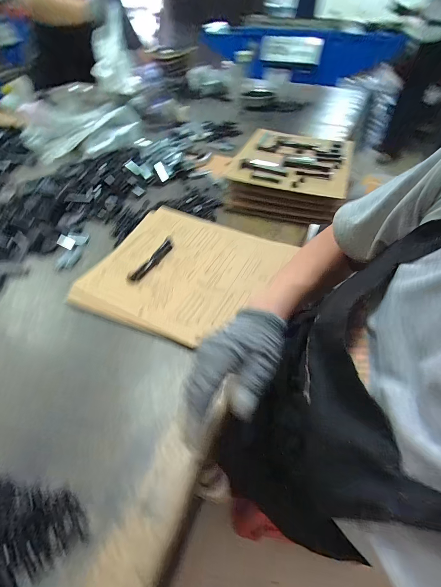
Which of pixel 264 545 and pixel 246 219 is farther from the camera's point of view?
pixel 264 545

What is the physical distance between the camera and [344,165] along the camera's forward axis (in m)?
0.766

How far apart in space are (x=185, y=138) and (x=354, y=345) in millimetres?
1102

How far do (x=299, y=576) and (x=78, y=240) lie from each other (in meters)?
1.090

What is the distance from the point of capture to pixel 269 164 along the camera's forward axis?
0.742 metres

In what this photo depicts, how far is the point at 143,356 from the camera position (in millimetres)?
439

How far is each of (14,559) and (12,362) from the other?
25.9 centimetres

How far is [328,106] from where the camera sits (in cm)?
182.7

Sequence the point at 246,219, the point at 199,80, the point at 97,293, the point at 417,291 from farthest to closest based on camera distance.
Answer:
the point at 199,80 > the point at 246,219 > the point at 97,293 > the point at 417,291

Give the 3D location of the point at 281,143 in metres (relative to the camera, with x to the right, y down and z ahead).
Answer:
(0.197, -0.483, 0.880)

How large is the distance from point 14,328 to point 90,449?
0.907 feet

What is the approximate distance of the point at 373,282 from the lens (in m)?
0.258

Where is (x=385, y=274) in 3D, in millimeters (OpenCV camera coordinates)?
(148, -17, 245)

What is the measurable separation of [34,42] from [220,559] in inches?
97.23

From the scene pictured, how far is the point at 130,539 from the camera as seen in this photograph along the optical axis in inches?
11.46

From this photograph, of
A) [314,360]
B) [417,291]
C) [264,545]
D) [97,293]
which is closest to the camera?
[417,291]

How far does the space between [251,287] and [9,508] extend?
439mm

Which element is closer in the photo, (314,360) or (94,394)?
(314,360)

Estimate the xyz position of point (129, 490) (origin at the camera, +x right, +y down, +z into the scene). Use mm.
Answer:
(-106, 228, 317)

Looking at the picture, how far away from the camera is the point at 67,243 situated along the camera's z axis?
62.9cm

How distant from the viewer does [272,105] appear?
1518mm

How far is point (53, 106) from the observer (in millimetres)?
876

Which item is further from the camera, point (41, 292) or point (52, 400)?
point (41, 292)
